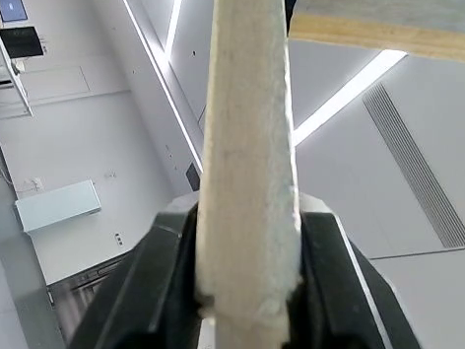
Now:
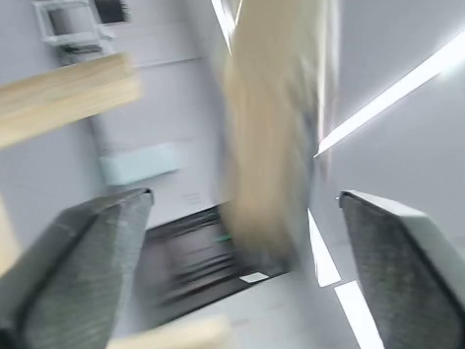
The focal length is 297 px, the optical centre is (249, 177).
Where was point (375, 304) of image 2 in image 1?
on the gripper
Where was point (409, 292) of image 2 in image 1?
on the gripper
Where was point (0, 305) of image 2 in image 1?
on the gripper
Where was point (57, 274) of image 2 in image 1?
on the gripper
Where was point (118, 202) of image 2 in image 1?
on the gripper
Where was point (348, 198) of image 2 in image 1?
on the gripper
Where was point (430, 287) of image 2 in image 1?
on the gripper
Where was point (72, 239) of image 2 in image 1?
on the gripper
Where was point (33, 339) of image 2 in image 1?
on the gripper
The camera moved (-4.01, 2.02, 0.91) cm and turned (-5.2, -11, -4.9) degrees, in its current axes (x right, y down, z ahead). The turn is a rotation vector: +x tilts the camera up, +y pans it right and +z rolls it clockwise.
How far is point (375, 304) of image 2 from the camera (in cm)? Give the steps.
In image 1: it moves with the camera, so can't triangulate
Depth by eye ≈ 7.8 cm
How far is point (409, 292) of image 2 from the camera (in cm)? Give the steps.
In image 1: it moves with the camera, so can't triangulate
Depth by eye ≈ 6.5 cm
